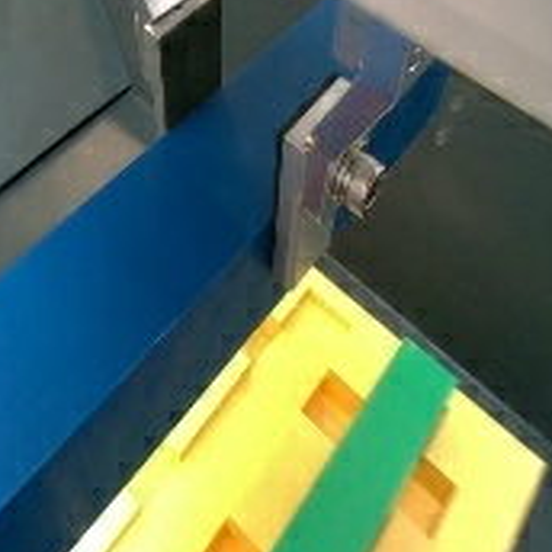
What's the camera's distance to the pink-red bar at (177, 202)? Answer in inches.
no pink-red bar in view
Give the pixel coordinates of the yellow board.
(158, 515)
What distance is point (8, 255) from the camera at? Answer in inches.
16.8 inches
